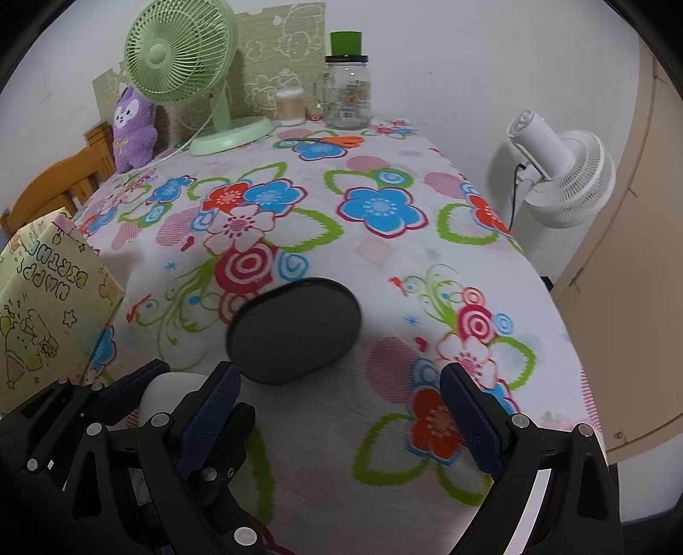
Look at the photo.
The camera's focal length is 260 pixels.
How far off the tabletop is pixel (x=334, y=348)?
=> about 1.5 centimetres
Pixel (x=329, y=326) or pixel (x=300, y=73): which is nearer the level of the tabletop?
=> pixel (x=329, y=326)
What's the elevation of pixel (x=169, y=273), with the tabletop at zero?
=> about 0.0 centimetres
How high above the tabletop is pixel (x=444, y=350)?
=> about 0.0 centimetres
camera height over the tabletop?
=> about 13.0 centimetres
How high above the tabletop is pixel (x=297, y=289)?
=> about 1.6 centimetres
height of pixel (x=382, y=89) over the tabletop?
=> about 6.2 centimetres
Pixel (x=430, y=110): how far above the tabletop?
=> about 1.9 centimetres
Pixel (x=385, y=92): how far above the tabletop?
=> about 5.5 centimetres
